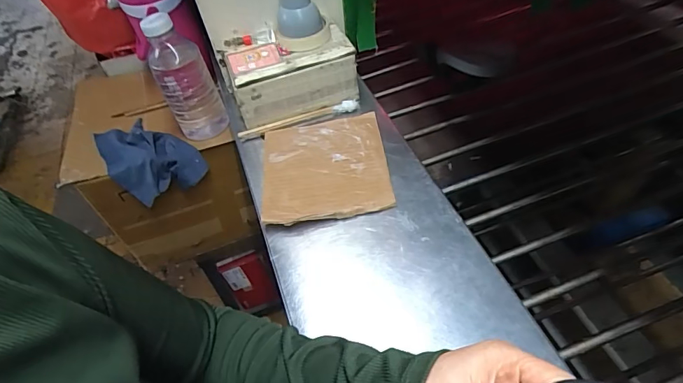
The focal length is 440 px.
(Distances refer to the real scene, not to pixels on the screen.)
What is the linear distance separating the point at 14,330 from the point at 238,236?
0.834 m

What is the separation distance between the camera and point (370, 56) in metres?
0.858

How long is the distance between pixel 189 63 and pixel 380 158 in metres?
0.381

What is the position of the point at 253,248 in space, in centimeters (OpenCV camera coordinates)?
(-22.3, 14.5, 110.5)

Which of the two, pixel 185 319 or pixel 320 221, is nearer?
pixel 185 319

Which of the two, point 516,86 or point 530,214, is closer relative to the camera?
point 516,86

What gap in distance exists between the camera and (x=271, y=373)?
31.9 cm

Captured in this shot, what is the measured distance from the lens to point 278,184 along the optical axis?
0.597 meters

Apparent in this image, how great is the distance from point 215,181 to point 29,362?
0.708m

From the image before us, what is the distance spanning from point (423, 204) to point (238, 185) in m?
0.473

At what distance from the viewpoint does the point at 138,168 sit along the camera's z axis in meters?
0.781

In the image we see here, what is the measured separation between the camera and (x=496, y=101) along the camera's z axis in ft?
2.466

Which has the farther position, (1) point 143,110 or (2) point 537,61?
(1) point 143,110

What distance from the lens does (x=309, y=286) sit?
19.60 inches

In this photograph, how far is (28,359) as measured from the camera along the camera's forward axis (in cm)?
19.1

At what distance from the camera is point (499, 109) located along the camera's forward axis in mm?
745

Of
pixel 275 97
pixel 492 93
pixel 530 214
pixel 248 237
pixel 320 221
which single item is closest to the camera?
pixel 320 221

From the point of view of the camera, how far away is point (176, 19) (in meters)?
0.757

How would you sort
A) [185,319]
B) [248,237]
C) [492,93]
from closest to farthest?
[185,319] < [492,93] < [248,237]

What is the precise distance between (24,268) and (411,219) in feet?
1.367

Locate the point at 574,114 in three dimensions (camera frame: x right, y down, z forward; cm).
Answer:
(38.8, -12.9, 72.6)

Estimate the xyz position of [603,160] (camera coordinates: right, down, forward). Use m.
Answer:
(0.533, -0.063, 0.886)

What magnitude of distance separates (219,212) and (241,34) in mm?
404
